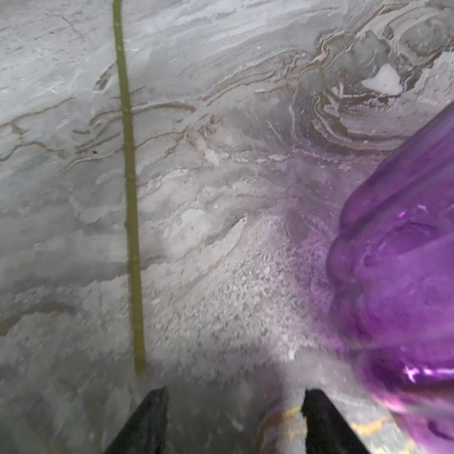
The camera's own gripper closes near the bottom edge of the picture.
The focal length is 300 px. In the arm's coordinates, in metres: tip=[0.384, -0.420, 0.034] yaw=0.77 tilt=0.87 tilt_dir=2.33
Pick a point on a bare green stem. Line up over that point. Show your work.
Bare green stem: at (130, 208)
Spot straight below the gripper: (236, 416)
Gap right in the image ≈ -0.046 m
Gap up in the image ≈ 0.078 m
Image right, in the arm's axes = (cos(yaw), sin(yaw)) = (cos(0.77), sin(0.77)) = (0.718, 0.696)
Image up, in the arm's axes = (-sin(yaw), cos(yaw)) = (-0.696, 0.718)
Move = gap right × image right + gap up × image up = -0.046 × (0.718, 0.696) + 0.078 × (-0.696, 0.718) = (-0.087, 0.024) m
Target = tip + move = (0.384, -0.420) + (-0.087, 0.024) = (0.297, -0.396) m
Length of the move = √((-0.087)² + 0.024²) = 0.090 m
Lined up already (within 0.02 m)? 0.090 ≥ 0.02, so no
